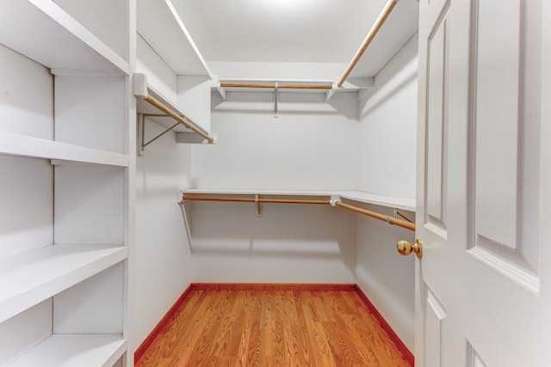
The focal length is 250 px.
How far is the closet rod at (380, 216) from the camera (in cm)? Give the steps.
Edges: (335, 203), (415, 227)
Physical size ≈ 41.5 cm
Size in pixels = √((415 - 335)² + (227 - 203)²) = 84 px
Distance from the camera = focal length × physical size / size in pixels = 250 × 41.5 / 84 = 123.5 cm
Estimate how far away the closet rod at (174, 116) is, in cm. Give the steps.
Edges: (145, 96), (214, 141)
Physical size ≈ 41.1 cm
Size in pixels = √((214 - 145)² + (141 - 96)²) = 82 px
Distance from the camera = focal length × physical size / size in pixels = 250 × 41.1 / 82 = 125.3 cm
